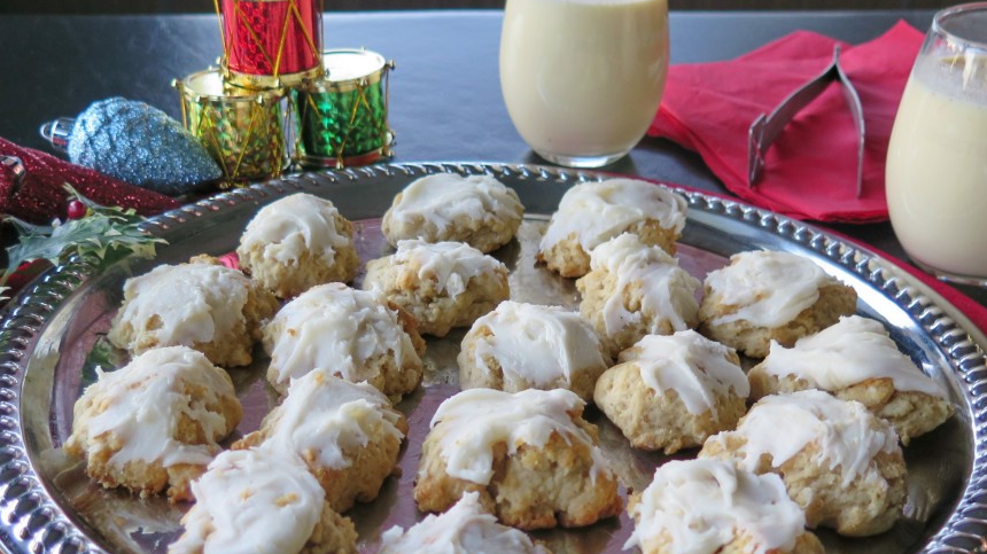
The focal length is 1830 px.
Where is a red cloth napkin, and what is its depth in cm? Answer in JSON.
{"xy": [813, 130], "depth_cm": 87.2}
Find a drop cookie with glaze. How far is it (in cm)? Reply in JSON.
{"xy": [264, 541], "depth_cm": 52.7}
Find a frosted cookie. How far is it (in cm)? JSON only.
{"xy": [725, 546], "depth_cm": 54.3}
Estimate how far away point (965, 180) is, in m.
0.71
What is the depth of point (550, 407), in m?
0.60
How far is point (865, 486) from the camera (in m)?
0.58
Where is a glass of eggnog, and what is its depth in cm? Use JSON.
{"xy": [585, 40], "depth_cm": 80.0}
